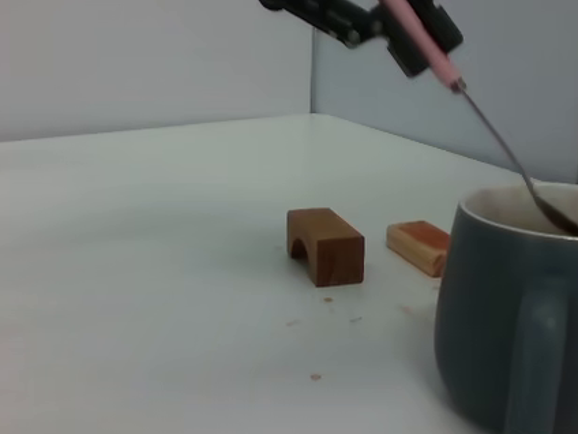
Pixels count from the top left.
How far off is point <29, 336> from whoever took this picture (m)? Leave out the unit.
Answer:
0.422
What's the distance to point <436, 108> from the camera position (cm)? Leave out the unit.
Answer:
84.2
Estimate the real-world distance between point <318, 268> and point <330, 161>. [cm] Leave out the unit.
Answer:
32.1
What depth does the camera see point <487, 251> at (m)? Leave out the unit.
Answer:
0.324
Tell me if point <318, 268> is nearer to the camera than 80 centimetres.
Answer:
Yes
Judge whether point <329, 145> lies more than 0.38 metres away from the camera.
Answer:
Yes
